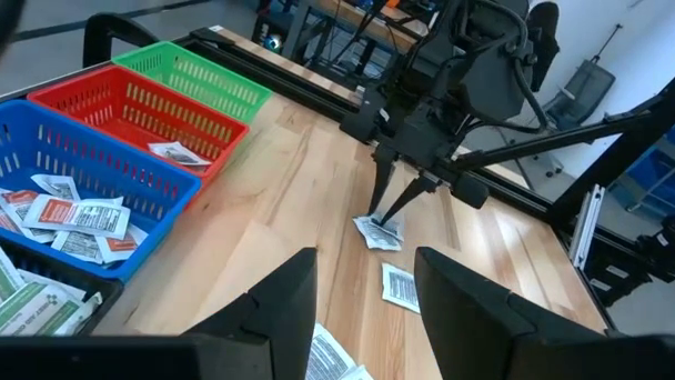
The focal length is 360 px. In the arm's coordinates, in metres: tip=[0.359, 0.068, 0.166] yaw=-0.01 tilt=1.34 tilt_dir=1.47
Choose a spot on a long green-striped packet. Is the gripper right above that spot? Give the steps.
Long green-striped packet: pixel (40, 311)
Going straight down, the gripper lands: below the picture
Gap right in the picture ≈ -0.128 m
Gap up in the picture ≈ 0.042 m
Picture right, in the arm's axes = (cos(yaw), sin(yaw)) = (cos(-0.01), sin(-0.01)) = (1.000, -0.010)
Picture up, in the arm's axes = (-sin(yaw), cos(yaw)) = (0.010, 1.000)
Move = gap right × picture right + gap up × picture up = -0.128 × (1.000, -0.010) + 0.042 × (0.010, 1.000) = (-0.128, 0.043) m
New position = tip + move = (0.359, 0.068) + (-0.128, 0.043) = (0.231, 0.111) m
Distance to move = √((-0.128)² + 0.043²) = 0.135 m
Lined up (within 0.02 m)? 0.135 ≥ 0.02, so no
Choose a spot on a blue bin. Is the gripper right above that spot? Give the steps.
Blue bin: pixel (33, 142)
Going straight down, the gripper lands: below the picture
Gap right in the picture ≈ -0.222 m
Gap up in the picture ≈ 0.182 m
Picture right, in the arm's axes = (cos(yaw), sin(yaw)) = (cos(-0.01), sin(-0.01)) = (1.000, -0.010)
Picture up, in the arm's axes = (-sin(yaw), cos(yaw)) = (0.010, 1.000)
Move = gap right × picture right + gap up × picture up = -0.222 × (1.000, -0.010) + 0.182 × (0.010, 1.000) = (-0.220, 0.184) m
New position = tip + move = (0.359, 0.068) + (-0.220, 0.184) = (0.139, 0.252) m
Distance to move = √((-0.220)² + 0.184²) = 0.287 m
Lined up (within 0.02 m)? 0.287 ≥ 0.02, so no
